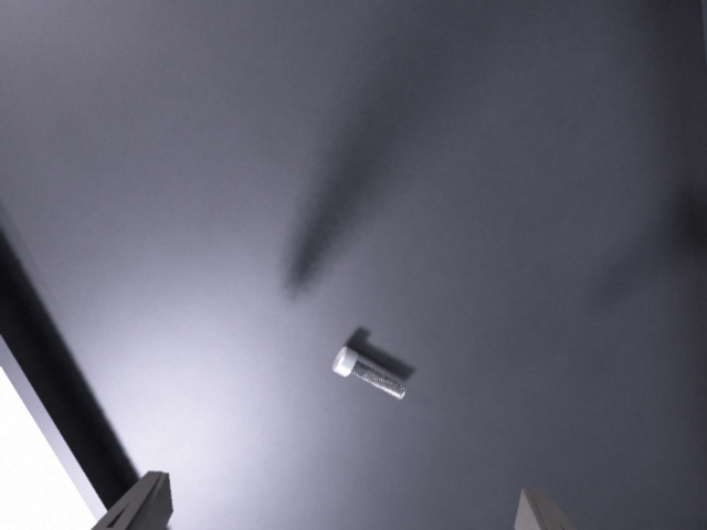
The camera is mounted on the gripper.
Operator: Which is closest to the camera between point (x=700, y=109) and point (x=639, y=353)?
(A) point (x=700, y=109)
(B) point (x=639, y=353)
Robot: A
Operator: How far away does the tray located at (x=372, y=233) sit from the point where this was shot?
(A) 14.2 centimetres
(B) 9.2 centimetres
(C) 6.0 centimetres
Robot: A
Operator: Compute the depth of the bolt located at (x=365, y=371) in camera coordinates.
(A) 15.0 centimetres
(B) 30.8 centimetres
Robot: A
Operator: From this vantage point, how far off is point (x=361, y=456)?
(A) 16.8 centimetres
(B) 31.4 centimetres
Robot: A
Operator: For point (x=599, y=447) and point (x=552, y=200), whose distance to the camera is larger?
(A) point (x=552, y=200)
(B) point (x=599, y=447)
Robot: B
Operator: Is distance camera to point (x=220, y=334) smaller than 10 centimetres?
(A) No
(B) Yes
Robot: A
